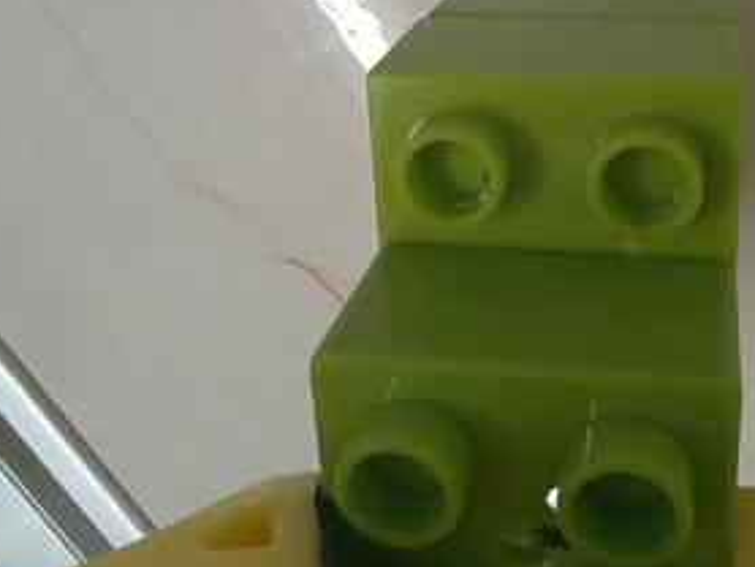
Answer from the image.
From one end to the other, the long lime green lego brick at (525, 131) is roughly 0.032 m.
